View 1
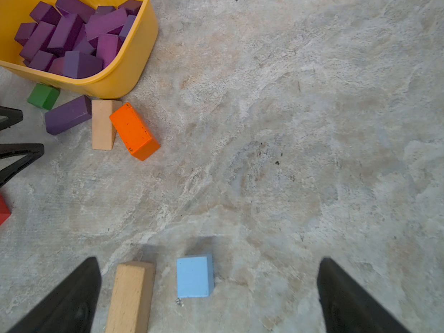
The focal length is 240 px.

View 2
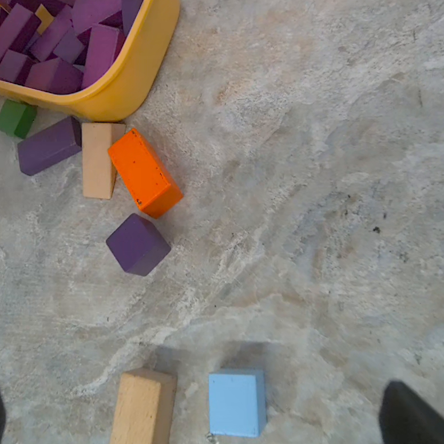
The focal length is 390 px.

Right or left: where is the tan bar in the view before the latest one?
left
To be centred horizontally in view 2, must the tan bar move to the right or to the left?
right
